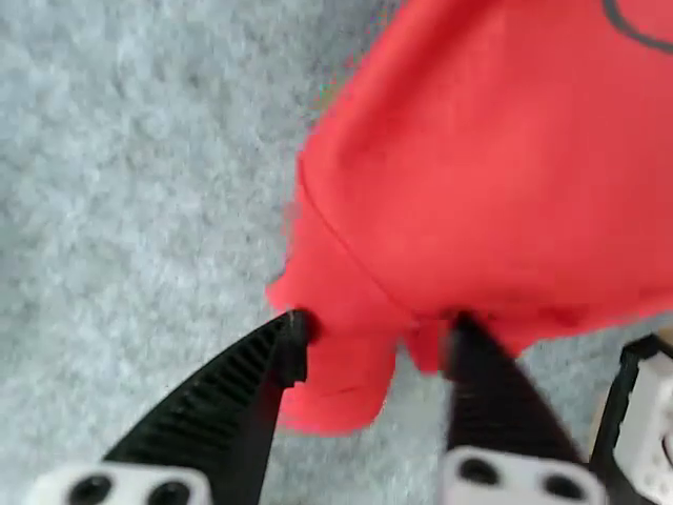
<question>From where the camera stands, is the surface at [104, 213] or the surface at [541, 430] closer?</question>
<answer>surface at [541, 430]</answer>
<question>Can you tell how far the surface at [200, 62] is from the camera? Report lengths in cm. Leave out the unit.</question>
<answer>16.5</answer>
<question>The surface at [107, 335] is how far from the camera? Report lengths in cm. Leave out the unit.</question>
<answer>19.6</answer>
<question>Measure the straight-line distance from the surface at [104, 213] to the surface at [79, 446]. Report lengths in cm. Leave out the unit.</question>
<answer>10.9</answer>
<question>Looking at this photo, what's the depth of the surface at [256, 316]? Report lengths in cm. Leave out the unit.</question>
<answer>19.4</answer>
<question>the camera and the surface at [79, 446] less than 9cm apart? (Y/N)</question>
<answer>N</answer>
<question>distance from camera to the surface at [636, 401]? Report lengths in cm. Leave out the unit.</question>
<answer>19.5</answer>
